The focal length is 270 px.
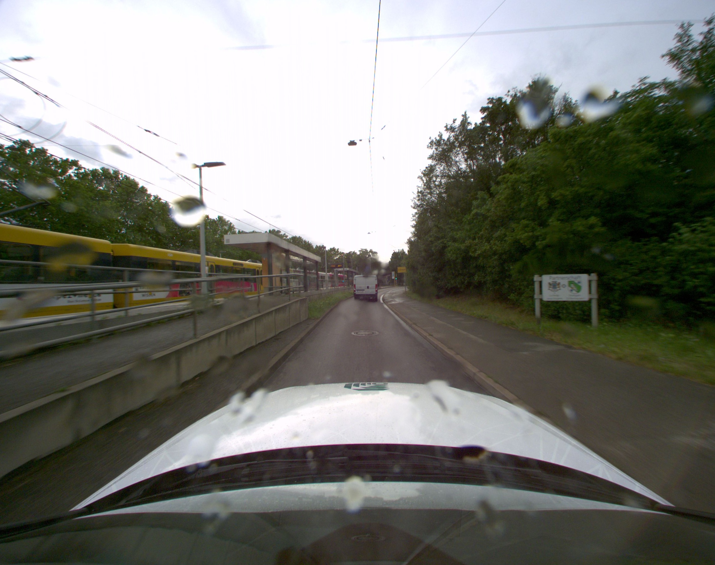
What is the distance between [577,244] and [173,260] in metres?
17.0

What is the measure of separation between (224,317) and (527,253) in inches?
367

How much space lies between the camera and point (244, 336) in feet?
17.9

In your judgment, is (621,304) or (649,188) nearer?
(621,304)

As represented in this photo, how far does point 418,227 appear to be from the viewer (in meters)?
19.1

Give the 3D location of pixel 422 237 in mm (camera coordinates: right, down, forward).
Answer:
(4321, -3046, 19229)

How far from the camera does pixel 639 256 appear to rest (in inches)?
257

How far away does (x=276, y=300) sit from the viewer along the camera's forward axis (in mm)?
9291

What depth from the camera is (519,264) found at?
29.0 feet

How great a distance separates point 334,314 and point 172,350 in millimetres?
9471

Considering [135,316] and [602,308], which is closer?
[135,316]

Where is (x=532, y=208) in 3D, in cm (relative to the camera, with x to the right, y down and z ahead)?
(555, -234, 874)

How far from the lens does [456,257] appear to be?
12696 mm

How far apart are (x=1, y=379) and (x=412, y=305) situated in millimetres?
14954

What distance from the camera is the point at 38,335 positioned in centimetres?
364

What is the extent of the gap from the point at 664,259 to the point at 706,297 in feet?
3.26

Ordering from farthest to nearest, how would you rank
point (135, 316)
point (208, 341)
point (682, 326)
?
point (682, 326) > point (135, 316) > point (208, 341)

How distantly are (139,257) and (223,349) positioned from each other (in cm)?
1057

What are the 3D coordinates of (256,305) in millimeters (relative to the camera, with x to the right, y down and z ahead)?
(-3201, 737, 8048)

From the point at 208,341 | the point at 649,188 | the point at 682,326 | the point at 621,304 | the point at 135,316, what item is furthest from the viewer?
the point at 649,188

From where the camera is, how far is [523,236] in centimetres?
808

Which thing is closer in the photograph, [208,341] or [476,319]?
[208,341]

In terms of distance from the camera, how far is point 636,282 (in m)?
6.49
